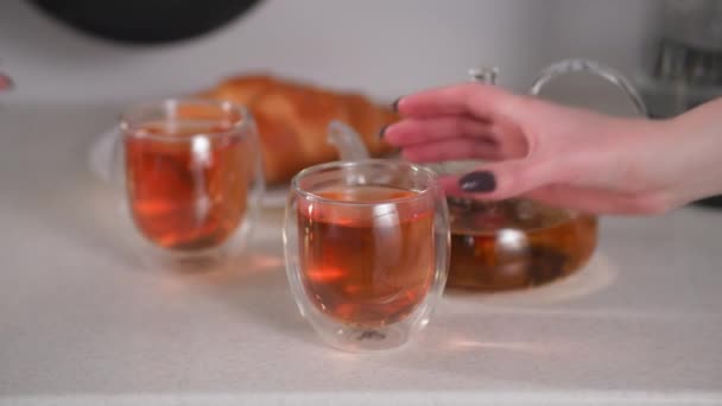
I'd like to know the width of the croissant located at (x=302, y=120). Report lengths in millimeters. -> 67 mm
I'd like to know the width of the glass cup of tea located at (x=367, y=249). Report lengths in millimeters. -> 80 mm
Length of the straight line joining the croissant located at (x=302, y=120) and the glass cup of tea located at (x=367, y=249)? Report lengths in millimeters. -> 296 mm
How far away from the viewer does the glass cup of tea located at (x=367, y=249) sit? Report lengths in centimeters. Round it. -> 68 cm
